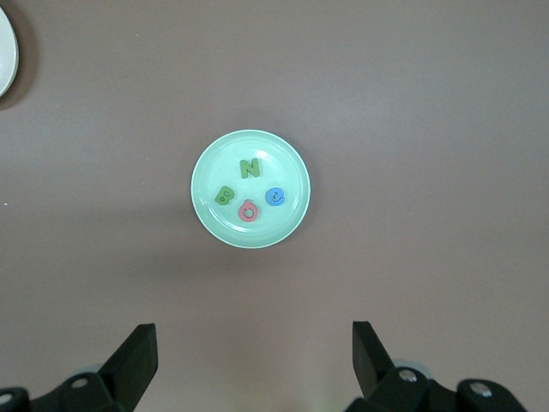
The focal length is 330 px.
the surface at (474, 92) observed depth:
0.54 metres
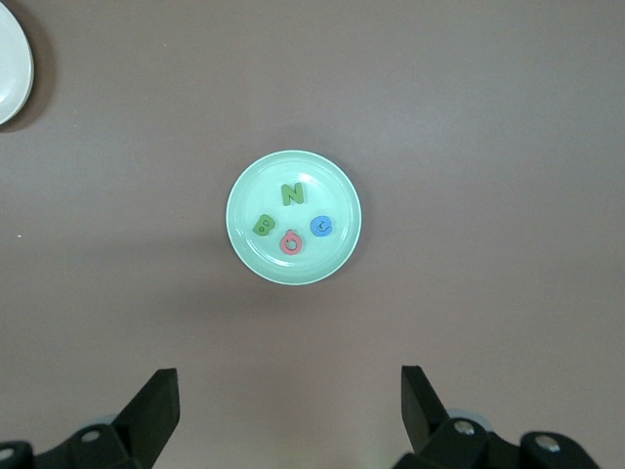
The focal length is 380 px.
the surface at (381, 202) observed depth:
0.57 metres
